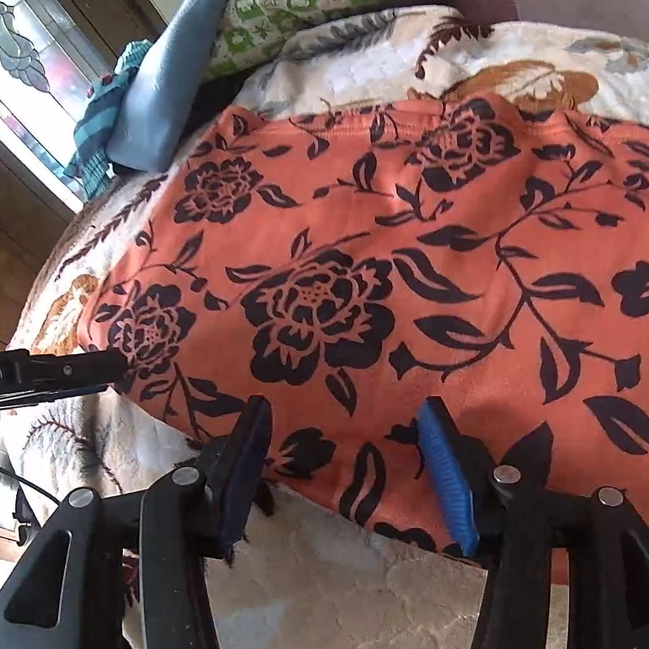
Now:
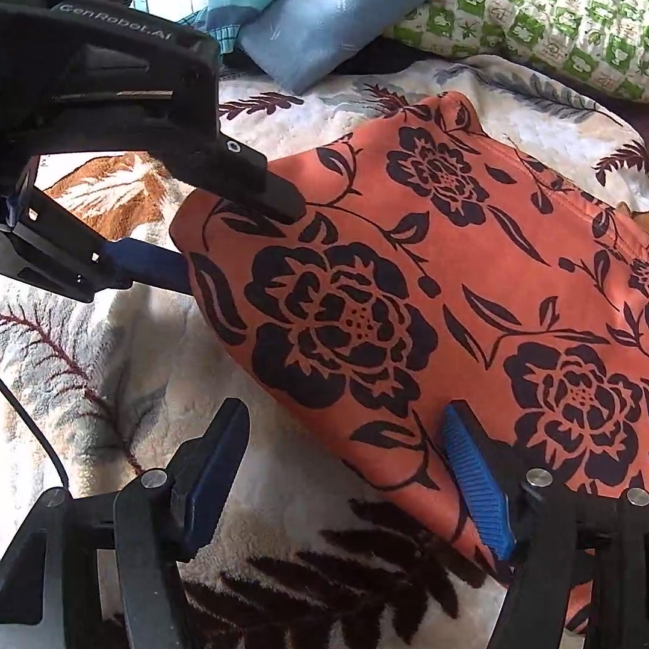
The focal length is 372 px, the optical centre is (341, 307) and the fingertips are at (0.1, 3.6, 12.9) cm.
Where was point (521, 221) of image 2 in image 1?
[286, 181]
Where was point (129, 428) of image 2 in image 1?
[100, 450]
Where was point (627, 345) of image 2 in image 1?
[403, 222]
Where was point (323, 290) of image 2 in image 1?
[133, 329]
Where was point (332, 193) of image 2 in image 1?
[140, 262]
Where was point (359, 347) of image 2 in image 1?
[152, 349]
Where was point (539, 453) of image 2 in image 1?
[276, 360]
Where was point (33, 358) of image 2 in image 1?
[56, 439]
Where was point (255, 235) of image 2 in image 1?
[108, 319]
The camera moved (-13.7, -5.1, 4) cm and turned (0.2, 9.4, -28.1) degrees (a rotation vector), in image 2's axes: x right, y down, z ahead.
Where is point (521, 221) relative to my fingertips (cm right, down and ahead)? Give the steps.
Same point in image 1: (286, 181)
Lens distortion: too large to triangulate
Depth by eye ≈ 19.6 cm
Right of the camera ≈ 10.5 cm
Down from the camera ≈ -5.0 cm
Offset = (right, down, depth) − fingertips = (10.5, -5.0, 19.6) − (0.1, 3.6, 12.9) = (10.4, -8.6, 6.7) cm
Between the fingers? no
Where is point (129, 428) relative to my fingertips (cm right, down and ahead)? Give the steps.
Same point in image 1: (100, 450)
Lens distortion: too large to triangulate
Depth by eye ≈ 13.6 cm
Right of the camera ≈ -9.2 cm
Down from the camera ≈ 5.3 cm
Offset = (right, down, depth) − fingertips = (-9.2, 5.3, 13.6) − (0.1, 3.6, 12.9) = (-9.3, 1.7, 0.7) cm
Between the fingers? no
